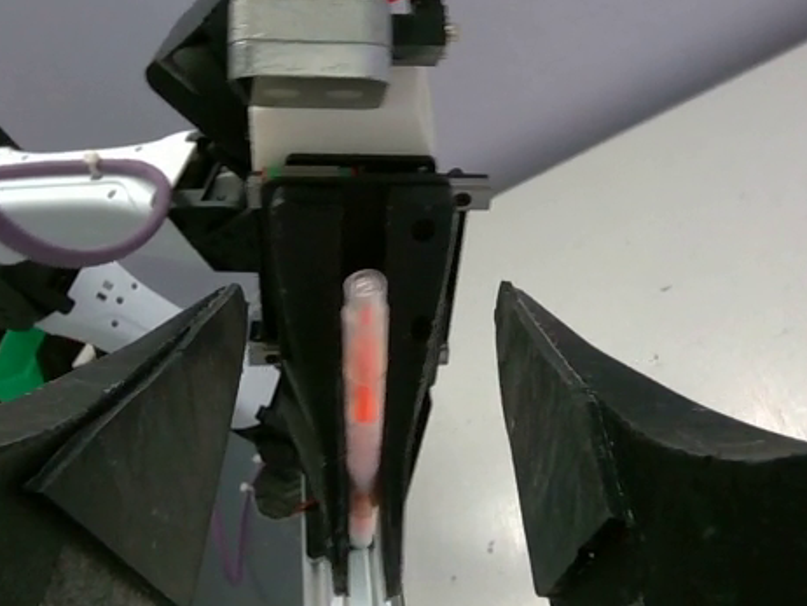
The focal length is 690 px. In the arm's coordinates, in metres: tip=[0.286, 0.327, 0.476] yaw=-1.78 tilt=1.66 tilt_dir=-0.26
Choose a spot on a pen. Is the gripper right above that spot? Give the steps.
Pen: at (367, 395)
Where the gripper would land: below the image
Gap right in the image ≈ -0.021 m
Gap up in the image ≈ 0.002 m
Image right, in the arm's axes = (cos(yaw), sin(yaw)) = (cos(-1.78), sin(-1.78)) = (-0.208, -0.978)
Image up, in the arm's axes = (-sin(yaw), cos(yaw)) = (0.978, -0.208)
Move = gap right * image right + gap up * image up = -0.021 * (-0.208, -0.978) + 0.002 * (0.978, -0.208) = (0.006, 0.020) m
Goal = tip + move = (0.286, 0.327) + (0.006, 0.020) = (0.292, 0.347) m
Distance to move = sqrt(0.006^2 + 0.020^2) = 0.021 m
Lined up (within 0.02 m)? 0.021 >= 0.02, so no
